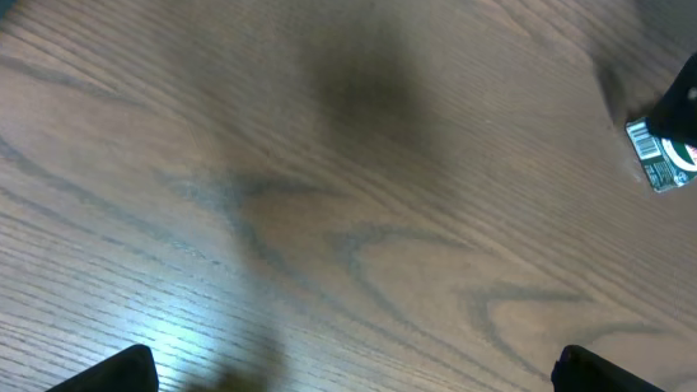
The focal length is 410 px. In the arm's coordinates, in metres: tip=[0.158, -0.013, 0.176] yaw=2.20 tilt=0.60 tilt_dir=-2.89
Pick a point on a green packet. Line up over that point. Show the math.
Green packet: pixel (674, 162)
Where the gripper would land: (279, 299)
Gap right in the image ≈ 0.314 m
Gap up in the image ≈ 0.110 m
Image right, in the arm's axes = (cos(yaw), sin(yaw)) = (cos(2.20), sin(2.20)) = (-0.589, 0.808)
Image up, in the arm's axes = (-sin(yaw), cos(yaw)) = (-0.808, -0.589)
Move = gap right * image right + gap up * image up = 0.314 * (-0.589, 0.808) + 0.110 * (-0.808, -0.589) = (-0.274, 0.189) m
Target = tip + move = (0.158, -0.013) + (-0.274, 0.189) = (-0.116, 0.176) m
Length of the move = sqrt((-0.274)^2 + 0.189^2) = 0.333 m
Lined up before moving (within 0.02 m)? 0.333 >= 0.02, so no
